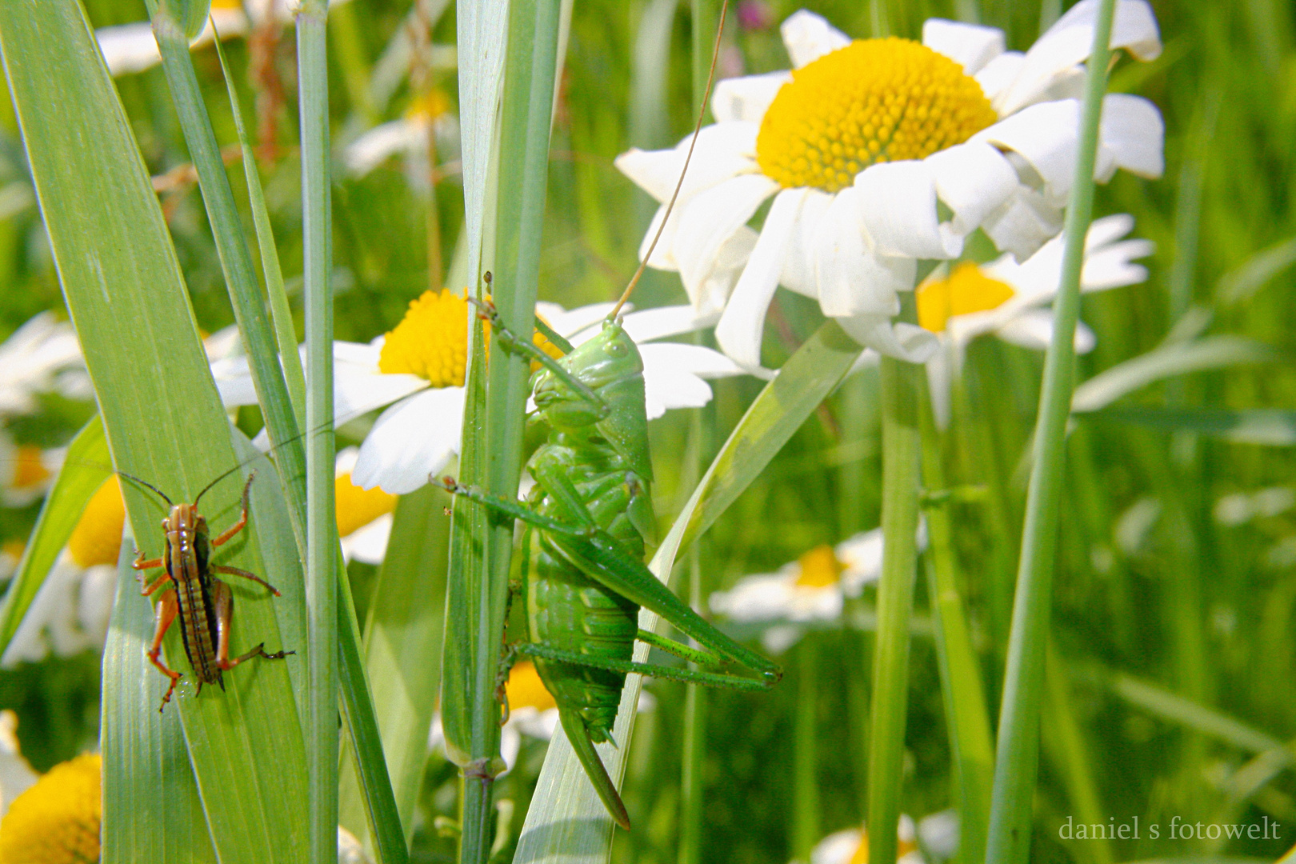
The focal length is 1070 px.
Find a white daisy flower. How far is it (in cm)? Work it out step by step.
Location: (442, 364)
Edges: (225, 403), (730, 360)
Apparent size = √((730 − 225)² + (403 − 360)²) = 507 px
Real size ≈ 4.5 cm
Depth = focal length × real size / apparent size = 1070 × 4.5 / 507 = 9.5 cm
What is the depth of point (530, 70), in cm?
6.3
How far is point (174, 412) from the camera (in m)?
0.065
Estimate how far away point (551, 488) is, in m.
0.079
